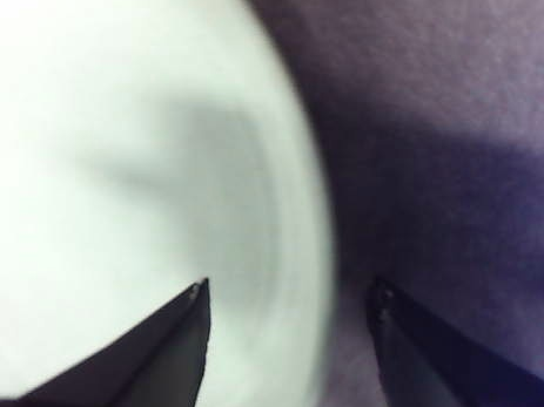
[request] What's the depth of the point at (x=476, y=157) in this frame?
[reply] 114 mm
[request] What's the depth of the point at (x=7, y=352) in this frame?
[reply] 221 mm
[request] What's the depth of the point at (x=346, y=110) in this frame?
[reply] 127 mm
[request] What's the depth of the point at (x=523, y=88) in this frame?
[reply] 106 mm
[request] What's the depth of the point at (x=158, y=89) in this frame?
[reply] 151 mm
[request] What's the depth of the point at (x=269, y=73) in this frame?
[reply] 129 mm
